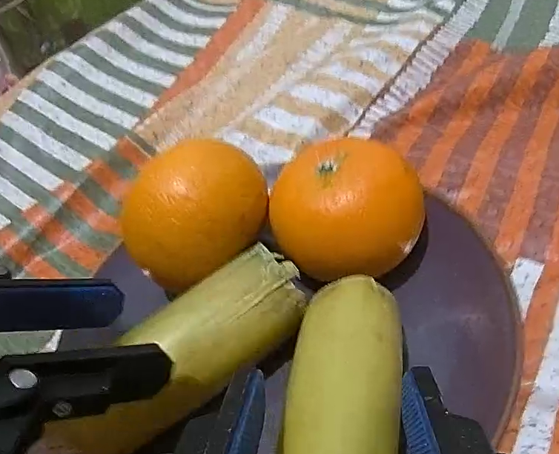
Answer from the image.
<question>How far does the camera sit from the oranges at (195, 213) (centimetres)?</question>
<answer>About 17 centimetres.</answer>
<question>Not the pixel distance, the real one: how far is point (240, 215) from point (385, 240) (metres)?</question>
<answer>The distance is about 0.05 metres.</answer>
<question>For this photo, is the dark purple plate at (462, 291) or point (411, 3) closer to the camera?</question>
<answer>The dark purple plate at (462, 291) sits closer.</answer>
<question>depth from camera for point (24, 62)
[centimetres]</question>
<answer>It's roughly 140 centimetres from the lens.</answer>
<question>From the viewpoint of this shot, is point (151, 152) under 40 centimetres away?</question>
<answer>yep</answer>
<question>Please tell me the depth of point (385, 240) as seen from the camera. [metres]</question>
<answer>Roughly 0.17 metres from the viewpoint.</answer>
